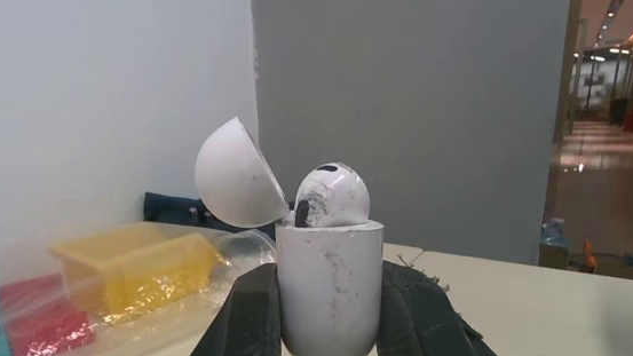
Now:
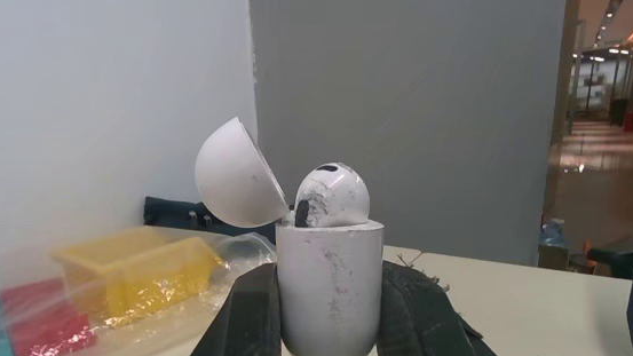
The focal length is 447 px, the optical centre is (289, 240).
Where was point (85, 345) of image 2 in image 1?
[83, 342]
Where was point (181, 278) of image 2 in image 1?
[181, 275]
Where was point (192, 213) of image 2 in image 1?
[193, 209]
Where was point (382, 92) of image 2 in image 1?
[384, 89]
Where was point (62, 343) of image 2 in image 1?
[60, 341]
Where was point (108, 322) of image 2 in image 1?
[107, 319]
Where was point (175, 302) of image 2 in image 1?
[175, 299]
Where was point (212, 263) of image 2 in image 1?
[213, 260]
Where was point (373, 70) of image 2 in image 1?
[375, 67]
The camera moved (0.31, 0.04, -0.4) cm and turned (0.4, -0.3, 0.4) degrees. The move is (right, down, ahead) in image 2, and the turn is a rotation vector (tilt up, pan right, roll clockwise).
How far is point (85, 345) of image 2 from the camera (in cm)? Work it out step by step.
In image 1: (83, 342)
Lens distortion: small
Without the rotation = (83, 342) rotated by (-0.4, 0.3, -0.4) degrees = (86, 346)
Disparity in x = 86 − 85 = 1 px, too small to triangulate
Estimated depth ≈ 42.6 cm
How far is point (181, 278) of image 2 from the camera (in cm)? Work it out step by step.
In image 1: (181, 275)
Lens distortion: small
Without the rotation = (181, 275) rotated by (-0.4, 0.3, -0.4) degrees = (184, 279)
Disparity in x = 184 − 181 = 3 px, too small to triangulate
Estimated depth ≈ 53.1 cm
